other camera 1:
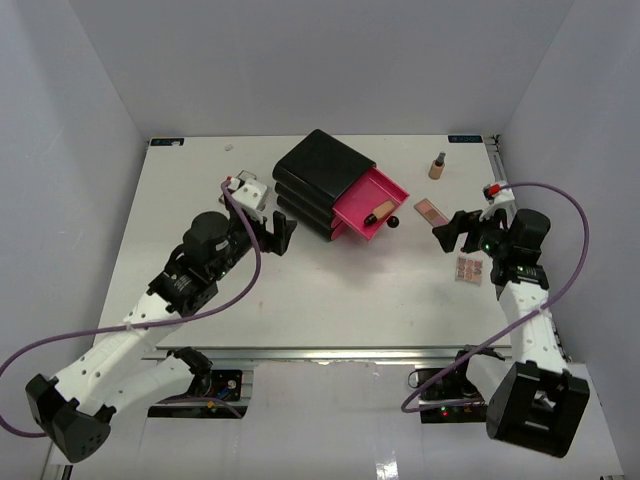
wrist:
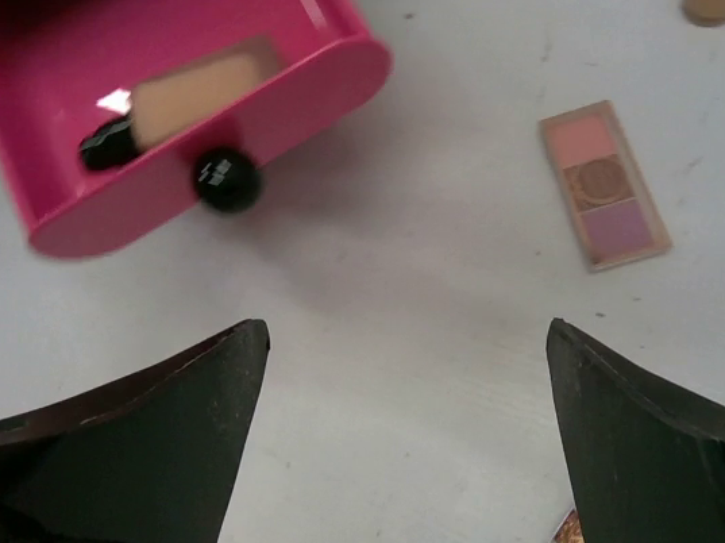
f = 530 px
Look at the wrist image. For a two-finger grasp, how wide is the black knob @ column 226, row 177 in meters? about 0.027 m
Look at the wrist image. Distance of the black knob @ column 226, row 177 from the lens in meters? about 0.217 m
